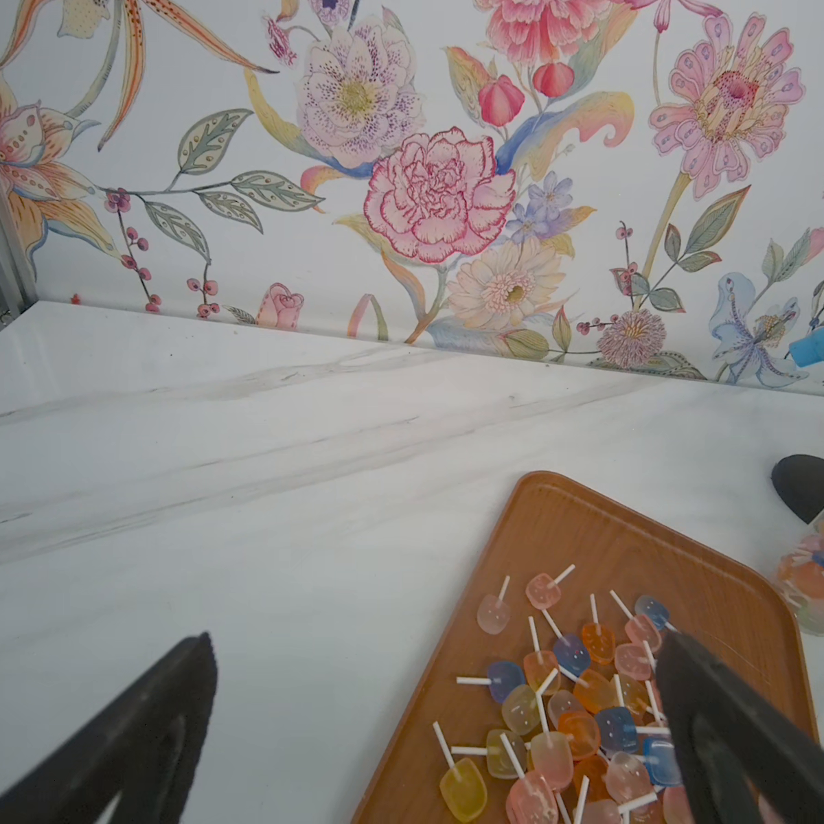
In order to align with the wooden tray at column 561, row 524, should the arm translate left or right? right
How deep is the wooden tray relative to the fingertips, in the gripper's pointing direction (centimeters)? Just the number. 23.2
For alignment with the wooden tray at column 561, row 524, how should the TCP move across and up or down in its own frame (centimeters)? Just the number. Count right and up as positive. [10.1, -16.7]
